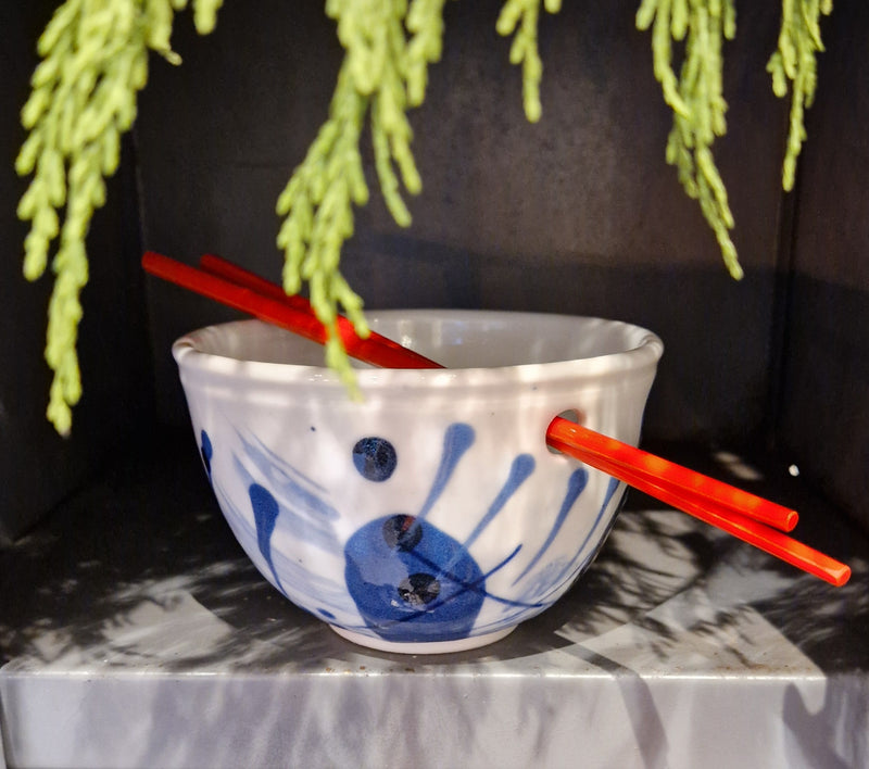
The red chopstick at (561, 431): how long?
211 mm
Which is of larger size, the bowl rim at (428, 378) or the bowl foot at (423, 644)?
the bowl rim
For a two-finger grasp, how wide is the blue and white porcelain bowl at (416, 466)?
122 mm
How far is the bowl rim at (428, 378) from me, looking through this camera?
346 mm
